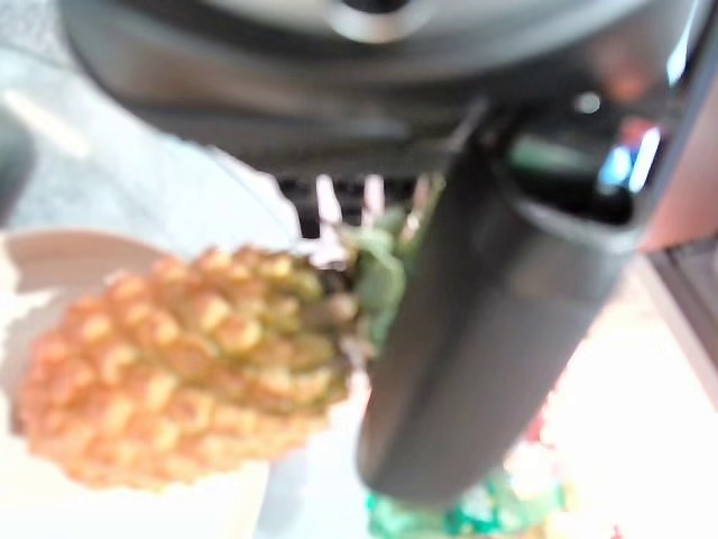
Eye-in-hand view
- What's the distance from my viewpoint to pixel (399, 312)?
A: 114 mm B: 21 mm C: 37 mm D: 65 mm
- D
- Which is the closer of the two, pixel (361, 120) or pixel (218, 253)?
A: pixel (218, 253) B: pixel (361, 120)
- B
- Between pixel (407, 489) and pixel (184, 155), which is nearer the lens?
A: pixel (184, 155) B: pixel (407, 489)
- B
- Give the depth of pixel (74, 396) relative to the camera.
A: 20 mm B: 95 mm C: 44 mm D: 9 mm
- B
- Can you tell how far pixel (131, 376) is from the camera?
A: 32 mm B: 54 mm C: 93 mm D: 158 mm
- C
